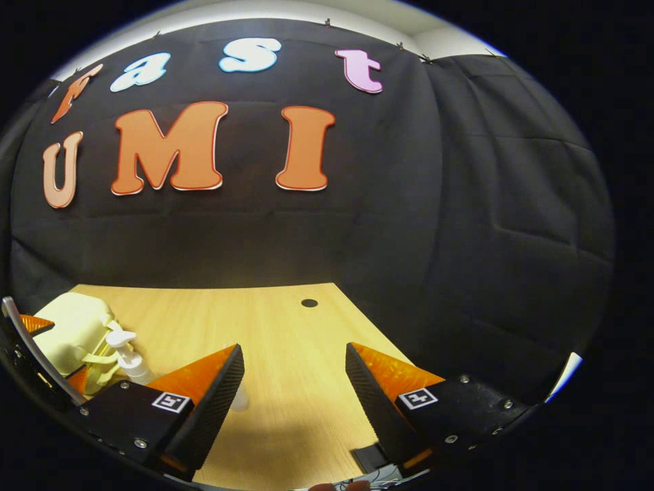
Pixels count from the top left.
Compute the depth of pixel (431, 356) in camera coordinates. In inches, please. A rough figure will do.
31 in
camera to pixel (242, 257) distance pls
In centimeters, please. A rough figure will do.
67 cm
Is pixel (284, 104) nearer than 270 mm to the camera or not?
no
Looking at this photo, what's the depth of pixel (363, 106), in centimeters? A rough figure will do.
63 cm
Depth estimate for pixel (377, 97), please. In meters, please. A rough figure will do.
0.64 m
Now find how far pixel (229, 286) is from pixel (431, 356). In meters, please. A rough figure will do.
0.92 m
